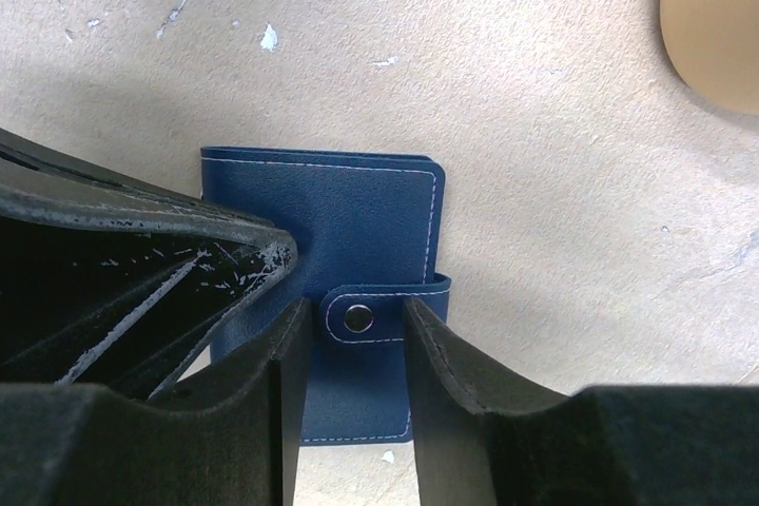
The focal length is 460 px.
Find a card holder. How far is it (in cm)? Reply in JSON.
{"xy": [354, 202], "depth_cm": 14.8}
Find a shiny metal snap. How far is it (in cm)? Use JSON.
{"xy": [357, 316], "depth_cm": 15.3}
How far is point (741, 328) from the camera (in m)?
0.179
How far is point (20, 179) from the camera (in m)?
0.072
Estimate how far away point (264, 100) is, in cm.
14.7
